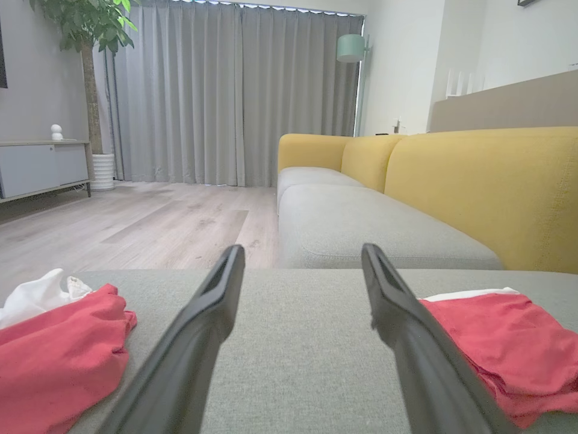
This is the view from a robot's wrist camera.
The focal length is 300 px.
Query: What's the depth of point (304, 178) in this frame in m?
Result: 1.97 m
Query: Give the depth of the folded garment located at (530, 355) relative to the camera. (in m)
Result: 0.24 m
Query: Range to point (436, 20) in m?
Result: 1.82 m
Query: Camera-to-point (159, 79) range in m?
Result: 3.50 m
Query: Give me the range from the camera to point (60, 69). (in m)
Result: 2.74 m
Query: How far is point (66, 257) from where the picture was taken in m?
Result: 1.43 m
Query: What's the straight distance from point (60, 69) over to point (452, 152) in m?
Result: 3.36 m
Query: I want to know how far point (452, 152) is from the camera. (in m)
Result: 1.11 m
